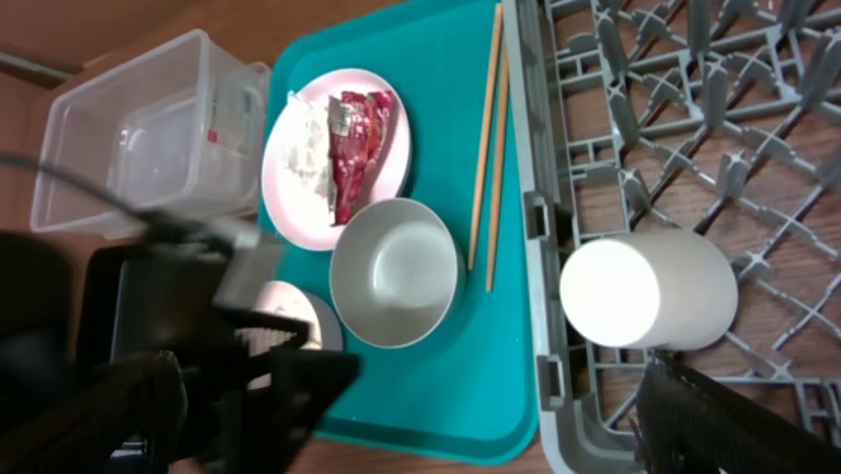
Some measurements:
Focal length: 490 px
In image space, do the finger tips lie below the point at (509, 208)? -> Yes.
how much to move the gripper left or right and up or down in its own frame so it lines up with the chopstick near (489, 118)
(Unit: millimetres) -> Right 67 mm, down 40 mm.
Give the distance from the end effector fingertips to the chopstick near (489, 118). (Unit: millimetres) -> 352 mm.
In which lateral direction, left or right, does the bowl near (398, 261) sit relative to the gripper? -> Left.
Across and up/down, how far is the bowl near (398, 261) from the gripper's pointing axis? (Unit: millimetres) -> Left 11 mm, down 161 mm.
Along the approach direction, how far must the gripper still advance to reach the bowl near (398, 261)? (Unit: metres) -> 0.305 m.
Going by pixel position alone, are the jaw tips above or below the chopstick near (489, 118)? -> Below.
